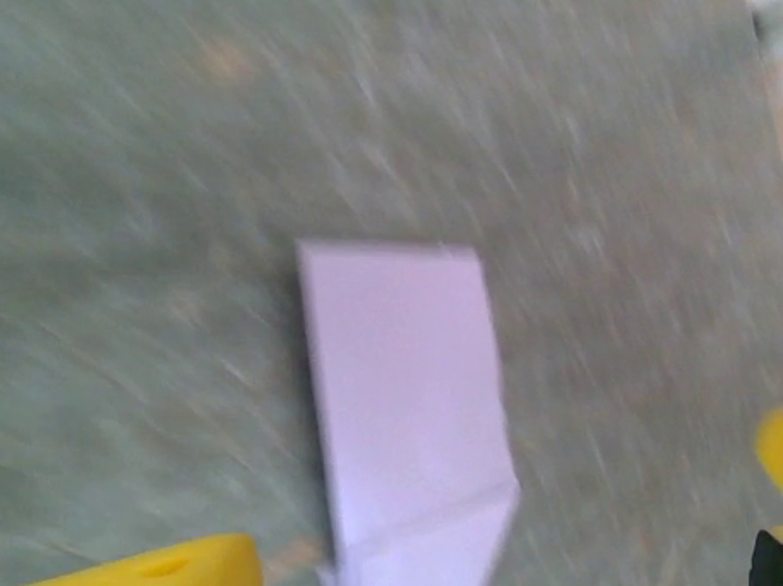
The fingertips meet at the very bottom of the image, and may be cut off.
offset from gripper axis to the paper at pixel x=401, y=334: Left 4 cm, down 5 cm
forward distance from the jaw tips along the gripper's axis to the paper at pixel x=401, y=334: 16 cm
